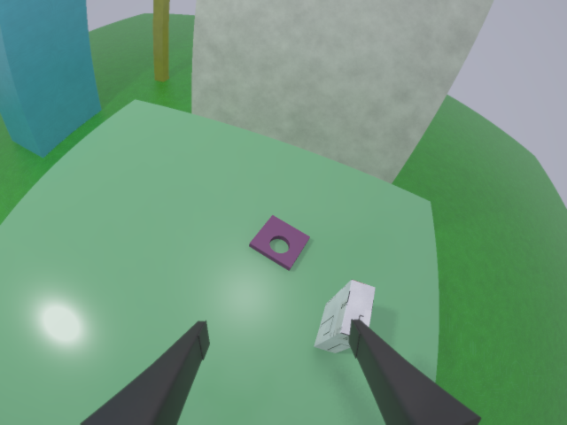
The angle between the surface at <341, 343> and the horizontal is 90°.
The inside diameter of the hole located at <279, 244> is 2.8 cm.
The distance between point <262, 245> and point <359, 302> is 15.2 cm.
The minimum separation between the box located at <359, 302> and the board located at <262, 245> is 6.5 cm.
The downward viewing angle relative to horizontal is 50°.
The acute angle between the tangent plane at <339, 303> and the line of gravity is 0°.
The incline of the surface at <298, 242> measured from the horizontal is 0°.
